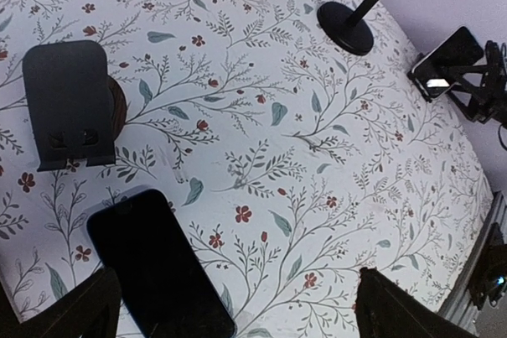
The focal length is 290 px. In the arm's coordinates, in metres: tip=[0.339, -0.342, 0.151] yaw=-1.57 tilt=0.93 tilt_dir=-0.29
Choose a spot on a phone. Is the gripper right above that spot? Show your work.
Phone: at (174, 304)
Spot straight below the gripper: (177, 274)
Gap right in the image ~ -0.001 m
Gap up in the image ~ -0.026 m
Image right, in the arm's axes = (cos(yaw), sin(yaw)) = (cos(-1.57), sin(-1.57)) = (0.001, -1.000)
Image up, in the arm's axes = (-sin(yaw), cos(yaw)) = (1.000, 0.001)
Move = gap right * image right + gap up * image up = -0.001 * (0.001, -1.000) + (-0.026) * (1.000, 0.001) = (-0.026, 0.001) m
New position = tip + move = (0.339, -0.342) + (-0.026, 0.001) = (0.313, -0.341) m
Length of the move = sqrt((-0.026)**2 + 0.001**2) = 0.026 m
Lined up (within 0.02 m)? 0.026 >= 0.02, so no
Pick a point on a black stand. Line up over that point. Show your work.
Black stand: at (344, 25)
Spot straight below the gripper: (177, 274)
Gap right in the image ~ 0.232 m
Gap up in the image ~ 0.358 m
Image right, in the arm's axes = (cos(yaw), sin(yaw)) = (cos(-1.57), sin(-1.57)) = (0.001, -1.000)
Image up, in the arm's axes = (-sin(yaw), cos(yaw)) = (1.000, 0.001)
Move = gap right * image right + gap up * image up = 0.232 * (0.001, -1.000) + 0.358 * (1.000, 0.001) = (0.358, -0.232) m
New position = tip + move = (0.339, -0.342) + (0.358, -0.232) = (0.697, -0.574) m
Length of the move = sqrt(0.358**2 + (-0.232)**2) = 0.427 m
Lined up before moving (within 0.02 m)? 0.427 >= 0.02, so no
